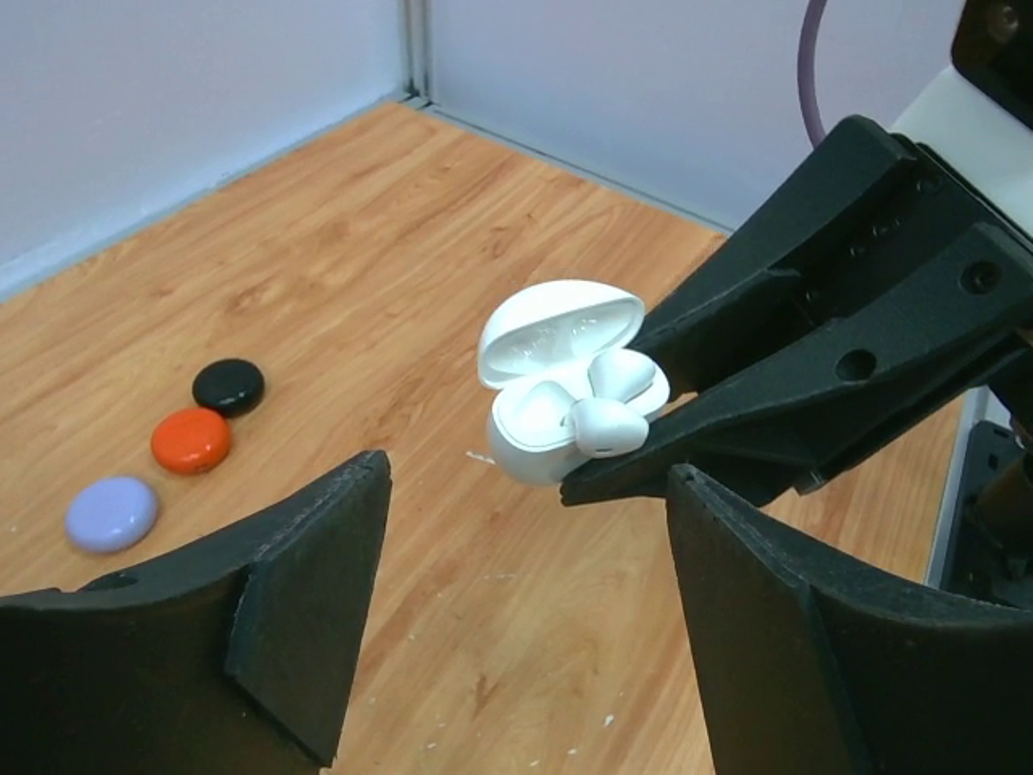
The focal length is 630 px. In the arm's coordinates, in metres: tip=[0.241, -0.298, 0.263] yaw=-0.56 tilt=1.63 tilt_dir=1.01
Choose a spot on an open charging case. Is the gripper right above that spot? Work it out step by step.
Open charging case: pixel (535, 436)
Where the gripper would land: (523, 473)
Offset right in the picture ~ 0.003 m
Offset up in the picture ~ 0.005 m
Picture right, in the arm's axes = (cos(yaw), sin(yaw)) = (cos(-0.56), sin(-0.56)) = (0.847, -0.531)
Picture up, in the arm's axes = (-sin(yaw), cos(yaw)) = (0.531, 0.847)
Move = offset right * picture right + offset up * picture up = 0.003 * (0.847, -0.531) + 0.005 * (0.531, 0.847) = (0.005, 0.003) m
Goal = tip + move = (0.241, -0.298) + (0.005, 0.003) = (0.246, -0.295) m
Distance to move = sqrt(0.005**2 + 0.003**2) = 0.006 m
Lined up (within 0.02 m)? 0.006 < 0.02, so yes
